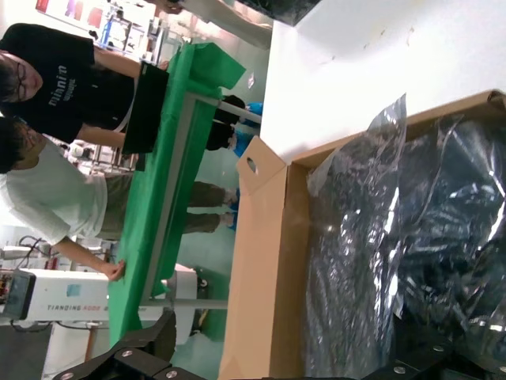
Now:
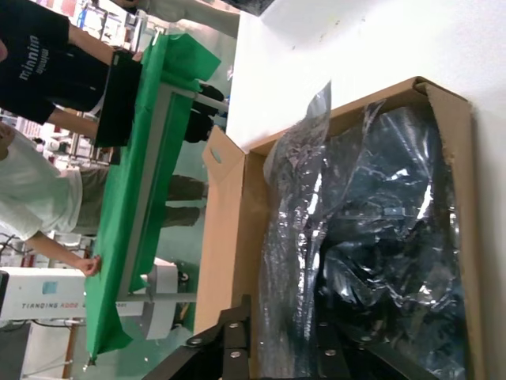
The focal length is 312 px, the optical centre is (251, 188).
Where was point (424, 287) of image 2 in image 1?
[496, 312]
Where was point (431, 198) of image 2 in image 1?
[502, 216]
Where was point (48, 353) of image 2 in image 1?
[69, 354]
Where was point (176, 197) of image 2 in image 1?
[197, 204]
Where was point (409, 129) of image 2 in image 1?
[479, 144]
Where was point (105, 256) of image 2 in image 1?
[129, 260]
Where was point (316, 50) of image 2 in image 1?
[359, 60]
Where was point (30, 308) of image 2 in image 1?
[55, 310]
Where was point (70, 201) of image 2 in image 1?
[96, 207]
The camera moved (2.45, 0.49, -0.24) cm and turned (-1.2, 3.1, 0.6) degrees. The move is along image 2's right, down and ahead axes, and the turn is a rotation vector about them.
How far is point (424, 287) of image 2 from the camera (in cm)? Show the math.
Match in image 1: (496, 312)
Lens distortion: small
With the camera's turn undone = (496, 312) rotated by (1.2, -3.1, -0.6) degrees = (469, 297)
Shift in x = 469 − 424 = 45 px
Pixels from centre = 469 − 251 = 218 px
Depth = (focal length × move right − pixels from centre × move ahead) ÷ shift = (312 × 2.45 − 218 × (-0.24)) ÷ 45 = (764.4 − (-52.32)) ÷ 45 = 816.72 ÷ 45 = 18.1 cm
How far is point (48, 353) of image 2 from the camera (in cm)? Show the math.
Match in image 1: (69, 354)
Lens distortion: small
With the camera's turn undone = (69, 354) rotated by (1.2, -3.1, -0.6) degrees = (50, 353)
Shift in x = 50 − 48 = 2 px, too small to triangulate
Estimated depth ≈ 542.8 cm
